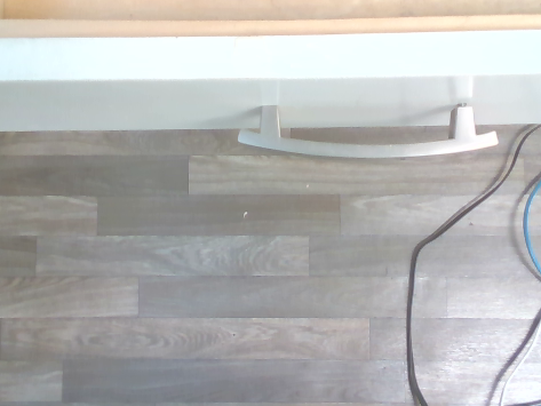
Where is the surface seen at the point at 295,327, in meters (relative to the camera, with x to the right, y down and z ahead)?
(0.041, 0.202, 1.131)

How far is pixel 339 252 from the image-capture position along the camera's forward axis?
1136 millimetres

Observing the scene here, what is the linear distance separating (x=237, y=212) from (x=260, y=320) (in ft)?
0.59

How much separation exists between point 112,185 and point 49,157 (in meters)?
0.12

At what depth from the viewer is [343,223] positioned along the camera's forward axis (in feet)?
3.73

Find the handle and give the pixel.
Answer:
(366, 151)

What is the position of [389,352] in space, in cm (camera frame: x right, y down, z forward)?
(19.1, 24.1, 112.9)

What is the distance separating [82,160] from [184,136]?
0.17m

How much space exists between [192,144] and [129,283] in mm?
249

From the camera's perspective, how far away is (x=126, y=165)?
1143mm

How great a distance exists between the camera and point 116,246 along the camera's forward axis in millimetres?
1136

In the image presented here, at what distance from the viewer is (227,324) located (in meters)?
1.13

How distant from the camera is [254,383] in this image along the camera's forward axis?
1.13 m

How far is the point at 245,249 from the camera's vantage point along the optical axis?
3.727 feet

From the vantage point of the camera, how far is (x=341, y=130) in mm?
1145
